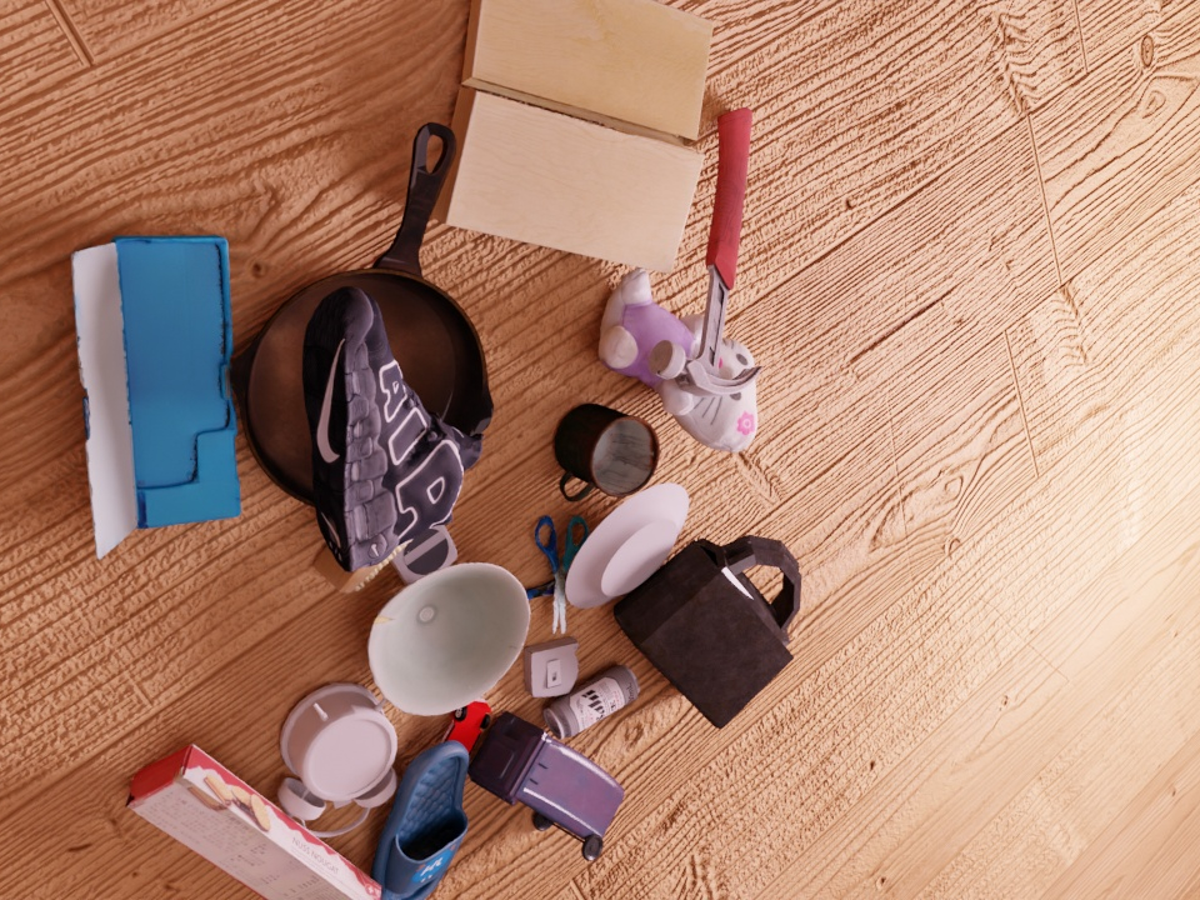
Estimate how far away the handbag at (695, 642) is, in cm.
131.5
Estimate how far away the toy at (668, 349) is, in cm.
120.3
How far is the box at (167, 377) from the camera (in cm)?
93.5
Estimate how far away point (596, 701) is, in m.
1.262
